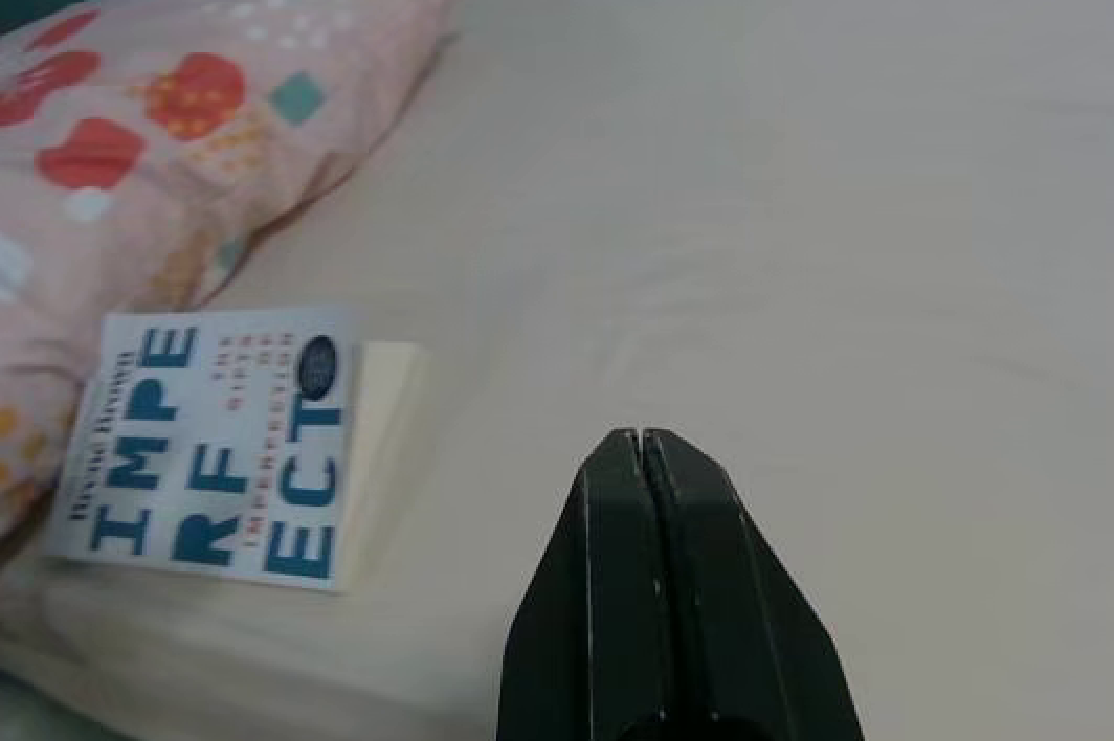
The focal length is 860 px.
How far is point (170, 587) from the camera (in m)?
0.438
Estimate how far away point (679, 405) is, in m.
0.419
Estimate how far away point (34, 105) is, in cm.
55.5
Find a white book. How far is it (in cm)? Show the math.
Location: (237, 448)
Opposite edges: (214, 574), (247, 310)
Size in the image = √((247 - 214)² + (574 - 310)²) = 266 px
Physical size ≈ 14.1 cm
Depth = focal length × physical size / size in the image = 860 × 14.1 / 266 = 45.6 cm
